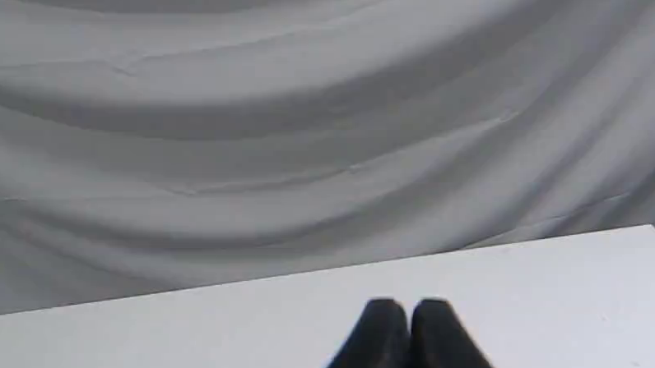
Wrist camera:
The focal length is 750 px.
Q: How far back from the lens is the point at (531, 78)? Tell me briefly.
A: Close to 114.5 centimetres.
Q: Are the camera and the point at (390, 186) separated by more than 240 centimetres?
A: No
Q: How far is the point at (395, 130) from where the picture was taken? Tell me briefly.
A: Maybe 120.2 centimetres.
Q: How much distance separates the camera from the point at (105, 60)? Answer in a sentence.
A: The camera is 119.9 centimetres from the point at (105, 60).
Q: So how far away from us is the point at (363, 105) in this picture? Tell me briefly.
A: About 118.3 centimetres from the camera.
